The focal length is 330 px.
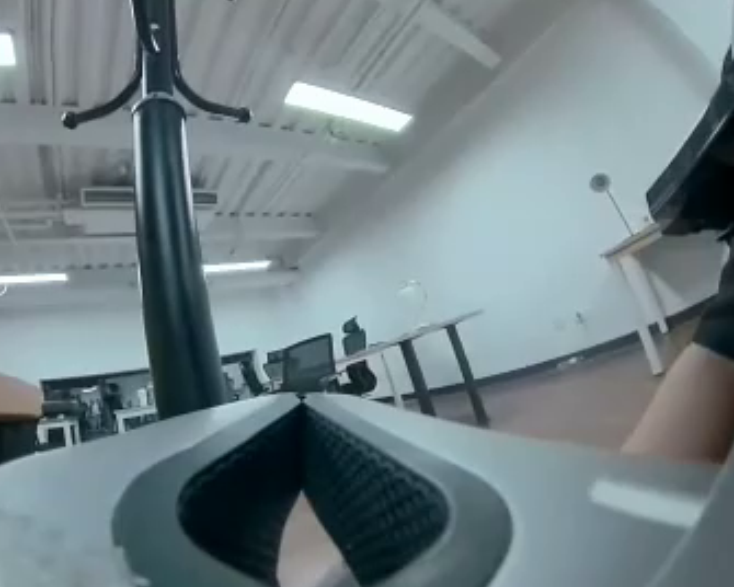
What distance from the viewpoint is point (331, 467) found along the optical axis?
0.319ft

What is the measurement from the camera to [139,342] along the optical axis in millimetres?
3833

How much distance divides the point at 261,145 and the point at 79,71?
1629 millimetres

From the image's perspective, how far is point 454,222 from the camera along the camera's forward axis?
127.74 inches

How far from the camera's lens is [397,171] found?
3.550 metres

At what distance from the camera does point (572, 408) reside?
6.751 feet

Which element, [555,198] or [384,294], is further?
[384,294]

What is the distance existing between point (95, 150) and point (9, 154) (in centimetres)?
81.9

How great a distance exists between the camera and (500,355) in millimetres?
3097

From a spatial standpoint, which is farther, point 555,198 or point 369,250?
point 369,250

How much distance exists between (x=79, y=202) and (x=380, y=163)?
324.4 centimetres

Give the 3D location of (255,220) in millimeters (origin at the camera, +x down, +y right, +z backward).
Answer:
(-899, -1379, -3873)

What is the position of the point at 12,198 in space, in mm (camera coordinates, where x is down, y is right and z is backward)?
(-817, -3545, -2053)

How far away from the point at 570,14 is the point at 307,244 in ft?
13.242

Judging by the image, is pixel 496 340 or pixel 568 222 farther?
pixel 496 340

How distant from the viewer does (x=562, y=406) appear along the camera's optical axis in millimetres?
2143

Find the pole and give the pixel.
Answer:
[167,272]

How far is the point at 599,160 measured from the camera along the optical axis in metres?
2.427
